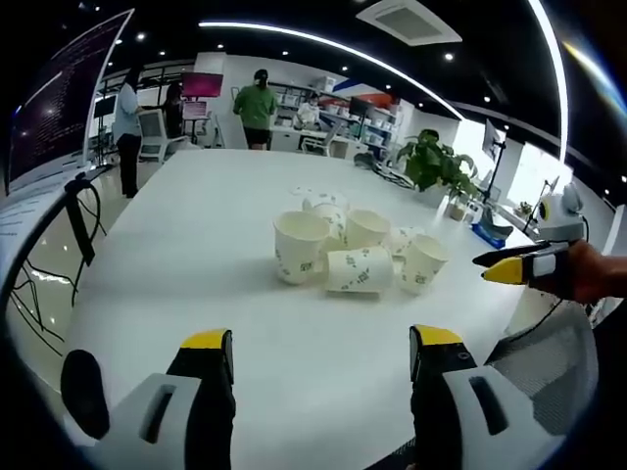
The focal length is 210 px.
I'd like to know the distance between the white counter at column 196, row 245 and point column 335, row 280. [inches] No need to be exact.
About 9 inches
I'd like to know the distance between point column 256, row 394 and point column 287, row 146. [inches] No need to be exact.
About 114 inches
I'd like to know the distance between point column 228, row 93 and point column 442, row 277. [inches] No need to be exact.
About 184 inches
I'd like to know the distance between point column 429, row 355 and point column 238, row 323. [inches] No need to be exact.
About 8 inches
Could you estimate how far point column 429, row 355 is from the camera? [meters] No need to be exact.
About 0.07 meters
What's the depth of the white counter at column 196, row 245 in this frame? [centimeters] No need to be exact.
About 31 centimeters
